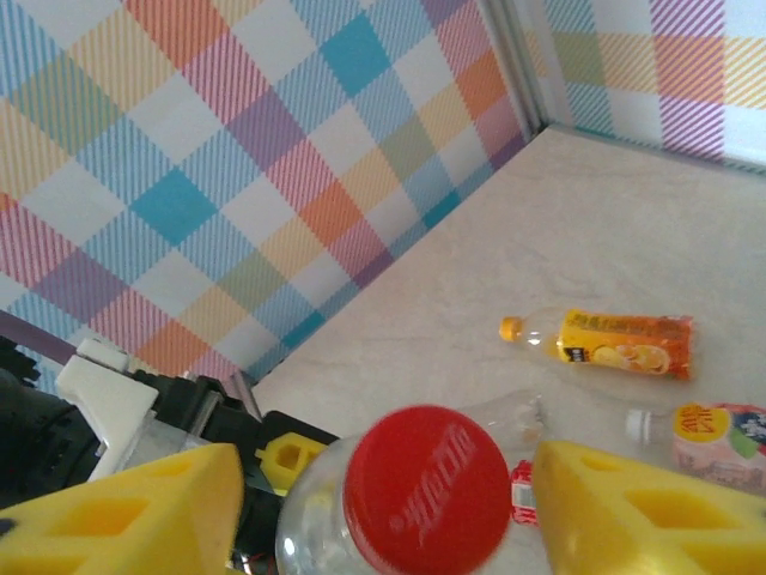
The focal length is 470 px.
If the pink-label bottle seen at [706, 437] rolls and bumps the red cap seen at [425, 485], does the red cap seen at [425, 485] get pushed left or right as the camera sees it? -> left
Does a tool sliding straight from the pink-label bottle seen at [706, 437] to the red cap seen at [425, 485] move toward the image's right edge? -> no
